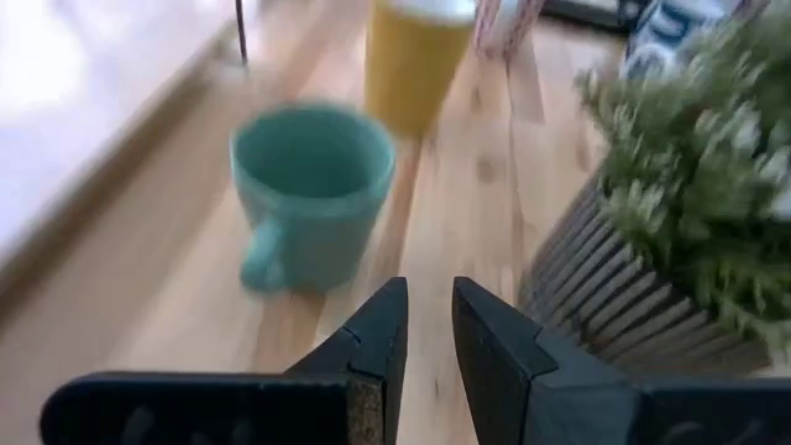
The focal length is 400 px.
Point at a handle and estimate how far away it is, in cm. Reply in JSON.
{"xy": [262, 271], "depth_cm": 19.2}
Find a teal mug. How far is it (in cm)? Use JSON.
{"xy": [312, 152], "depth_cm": 25.8}
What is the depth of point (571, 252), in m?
0.233
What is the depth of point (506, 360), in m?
0.067
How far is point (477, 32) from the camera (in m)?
0.526
